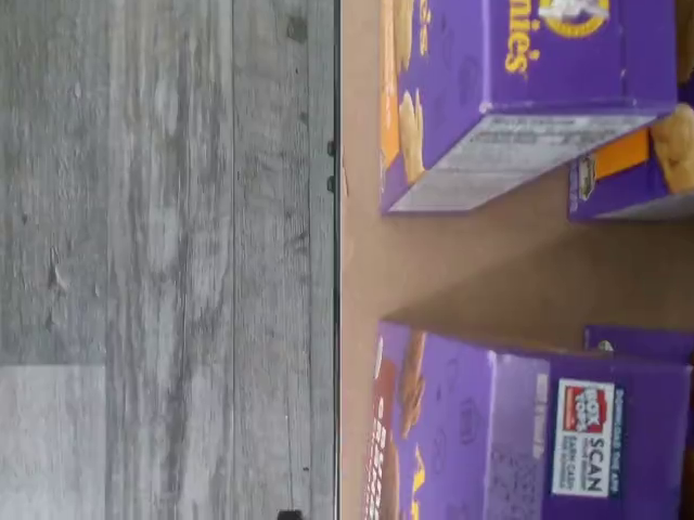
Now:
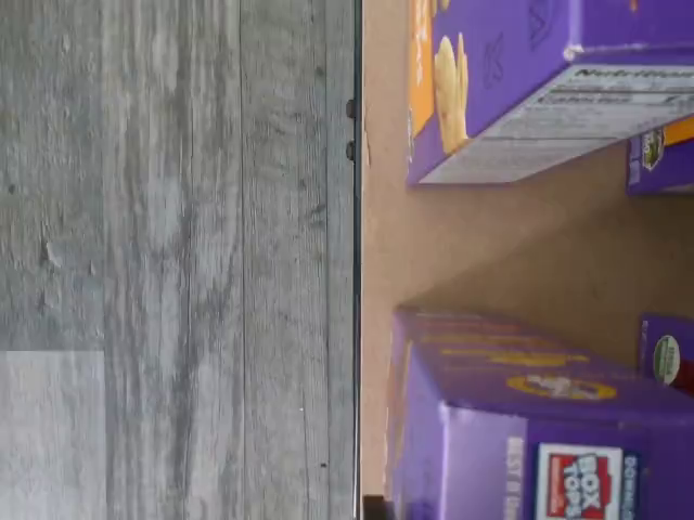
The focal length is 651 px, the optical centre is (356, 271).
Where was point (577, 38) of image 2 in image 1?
[488, 97]
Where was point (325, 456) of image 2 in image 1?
[308, 461]
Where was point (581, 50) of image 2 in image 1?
[491, 106]
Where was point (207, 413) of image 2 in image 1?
[200, 421]
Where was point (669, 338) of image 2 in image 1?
[605, 343]
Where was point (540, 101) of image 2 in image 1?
[471, 141]
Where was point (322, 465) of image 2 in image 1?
[305, 469]
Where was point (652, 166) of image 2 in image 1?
[586, 197]
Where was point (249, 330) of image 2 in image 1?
[239, 346]
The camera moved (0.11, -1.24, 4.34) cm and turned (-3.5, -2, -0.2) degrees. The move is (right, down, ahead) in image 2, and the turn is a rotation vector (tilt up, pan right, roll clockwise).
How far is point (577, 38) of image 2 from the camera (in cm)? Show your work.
Match in image 1: (488, 97)
Lens distortion: small
Without the rotation = (488, 97) rotated by (3.5, 2, 0.2) degrees = (515, 53)
Parallax in x = 515 - 577 = -62 px
Pixels from centre = 515 - 356 = 159 px
Depth = (focal length × move right - pixels from centre × move ahead) / parallax = (651 × 0.11 - 159 × 4.34) / (-62) = (71.61 - 690.06) / (-62) = -618.45 / (-62) = 10.0 cm
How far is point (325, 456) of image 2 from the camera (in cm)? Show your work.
Match in image 1: (308, 461)
Lens distortion: small
Without the rotation = (308, 461) rotated by (3.5, 2, 0.2) degrees = (331, 418)
Parallax in y = 418 - 456 = -38 px
Pixels from centre = 418 - 271 = 147 px
Depth = (focal length × move down - pixels from centre × move ahead) / parallax = (651 × (-1.24) - 147 × 4.34) / (-38) = (-807.24 - 637.98) / (-38) = -1445.22 / (-38) = 38.0 cm
